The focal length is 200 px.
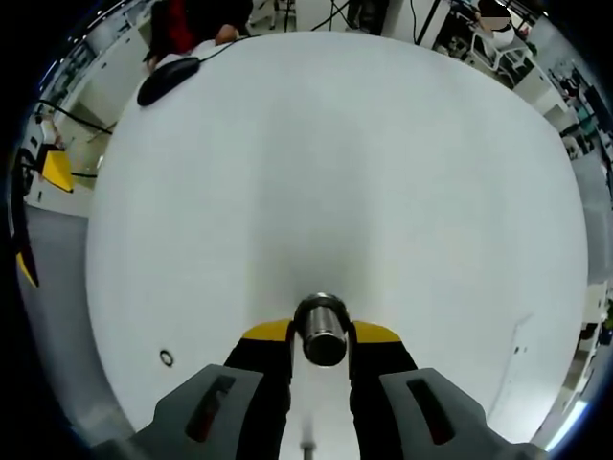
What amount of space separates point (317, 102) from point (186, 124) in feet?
0.466

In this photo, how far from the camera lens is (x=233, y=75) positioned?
6.96 inches

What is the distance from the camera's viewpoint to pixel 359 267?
143mm

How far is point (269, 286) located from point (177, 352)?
0.115 meters

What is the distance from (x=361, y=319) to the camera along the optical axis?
137 millimetres

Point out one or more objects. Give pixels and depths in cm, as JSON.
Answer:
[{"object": "large bolt", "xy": [324, 328], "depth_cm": 8.3}]

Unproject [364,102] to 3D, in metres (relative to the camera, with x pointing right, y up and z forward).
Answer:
(0.051, 0.132, 0.167)

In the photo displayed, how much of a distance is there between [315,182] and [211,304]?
0.412ft

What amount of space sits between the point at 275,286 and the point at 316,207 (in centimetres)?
6.5

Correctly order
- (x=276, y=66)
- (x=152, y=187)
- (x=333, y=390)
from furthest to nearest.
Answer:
(x=276, y=66) → (x=152, y=187) → (x=333, y=390)

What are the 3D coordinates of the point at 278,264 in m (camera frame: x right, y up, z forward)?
(-0.025, -0.022, 0.143)

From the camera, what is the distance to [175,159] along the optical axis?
0.521 ft

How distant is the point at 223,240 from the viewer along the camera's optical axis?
146 mm

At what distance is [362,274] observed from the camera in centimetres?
14.2

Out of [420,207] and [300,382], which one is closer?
[300,382]

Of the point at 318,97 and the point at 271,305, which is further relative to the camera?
the point at 318,97

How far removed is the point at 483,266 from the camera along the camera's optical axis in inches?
5.57

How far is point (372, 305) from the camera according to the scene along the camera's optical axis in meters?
0.138
